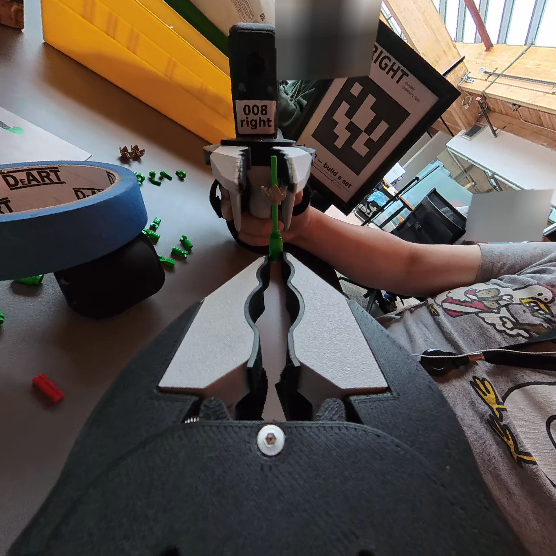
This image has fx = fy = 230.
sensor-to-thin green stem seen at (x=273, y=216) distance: 5.5 inches
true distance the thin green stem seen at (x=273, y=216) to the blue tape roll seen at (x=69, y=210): 3.7 inches
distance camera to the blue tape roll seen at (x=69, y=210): 3.9 inches
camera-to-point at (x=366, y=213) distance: 183.9 inches
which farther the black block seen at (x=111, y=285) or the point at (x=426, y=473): the black block seen at (x=111, y=285)
